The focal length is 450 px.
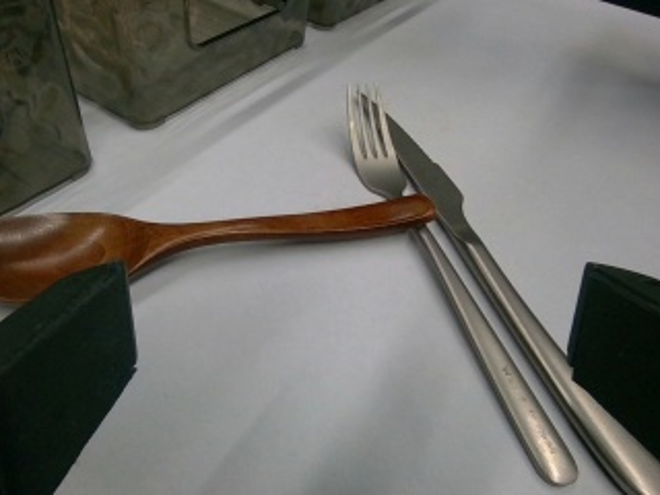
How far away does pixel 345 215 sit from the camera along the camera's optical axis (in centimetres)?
18.9

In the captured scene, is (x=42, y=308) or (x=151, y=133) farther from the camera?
(x=151, y=133)

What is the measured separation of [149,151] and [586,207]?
22.4 cm

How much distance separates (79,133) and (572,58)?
36.3 cm

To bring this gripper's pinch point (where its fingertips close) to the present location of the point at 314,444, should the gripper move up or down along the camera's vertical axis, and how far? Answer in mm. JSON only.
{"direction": "down", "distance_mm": 53}

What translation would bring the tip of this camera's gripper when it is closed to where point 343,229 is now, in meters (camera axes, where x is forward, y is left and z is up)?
(0.072, 0.000, 0.015)

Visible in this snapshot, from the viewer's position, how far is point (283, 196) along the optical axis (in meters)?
0.207

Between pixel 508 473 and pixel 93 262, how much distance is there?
153 millimetres

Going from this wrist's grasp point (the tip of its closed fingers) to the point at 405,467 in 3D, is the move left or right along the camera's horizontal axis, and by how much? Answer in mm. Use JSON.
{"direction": "right", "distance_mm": 18}

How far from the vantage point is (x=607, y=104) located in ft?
1.048

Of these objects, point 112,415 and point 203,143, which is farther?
point 203,143

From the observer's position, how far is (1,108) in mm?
151

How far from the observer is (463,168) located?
0.243m

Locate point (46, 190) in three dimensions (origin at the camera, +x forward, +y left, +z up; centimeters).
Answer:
(18.2, 11.9, 2.4)

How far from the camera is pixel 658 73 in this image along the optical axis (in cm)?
36.6

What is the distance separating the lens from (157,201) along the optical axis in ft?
0.630

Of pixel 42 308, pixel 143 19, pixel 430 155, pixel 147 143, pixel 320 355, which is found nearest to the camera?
pixel 42 308

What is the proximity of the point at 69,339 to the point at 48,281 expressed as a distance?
100mm

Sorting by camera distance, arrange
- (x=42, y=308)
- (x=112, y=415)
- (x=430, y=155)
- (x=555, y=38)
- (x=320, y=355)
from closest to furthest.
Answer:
(x=42, y=308), (x=112, y=415), (x=320, y=355), (x=430, y=155), (x=555, y=38)

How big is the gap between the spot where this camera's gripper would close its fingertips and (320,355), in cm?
5.3

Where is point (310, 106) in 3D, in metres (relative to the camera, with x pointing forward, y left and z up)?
(0.261, 0.012, 0.083)

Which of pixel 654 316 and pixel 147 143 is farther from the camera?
pixel 147 143

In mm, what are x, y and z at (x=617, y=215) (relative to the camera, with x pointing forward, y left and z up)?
(236, -149, 17)

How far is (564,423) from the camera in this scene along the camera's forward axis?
152mm

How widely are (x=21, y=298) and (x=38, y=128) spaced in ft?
0.223

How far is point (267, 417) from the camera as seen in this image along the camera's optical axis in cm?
13.9

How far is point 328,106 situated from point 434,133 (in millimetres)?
63
